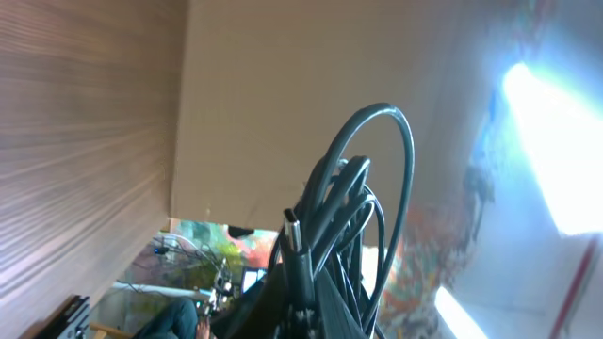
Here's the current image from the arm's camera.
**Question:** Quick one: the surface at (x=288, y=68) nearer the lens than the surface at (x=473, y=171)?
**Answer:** Yes.

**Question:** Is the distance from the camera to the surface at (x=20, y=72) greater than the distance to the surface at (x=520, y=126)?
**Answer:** No.

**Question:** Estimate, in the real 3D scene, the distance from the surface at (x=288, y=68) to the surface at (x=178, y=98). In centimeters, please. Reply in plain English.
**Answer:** The actual distance between the surface at (x=288, y=68) and the surface at (x=178, y=98) is close to 28.1 centimeters.

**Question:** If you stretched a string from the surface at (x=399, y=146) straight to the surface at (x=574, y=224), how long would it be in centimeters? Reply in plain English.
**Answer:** distance from the surface at (x=399, y=146) to the surface at (x=574, y=224) is roughly 131.5 centimeters

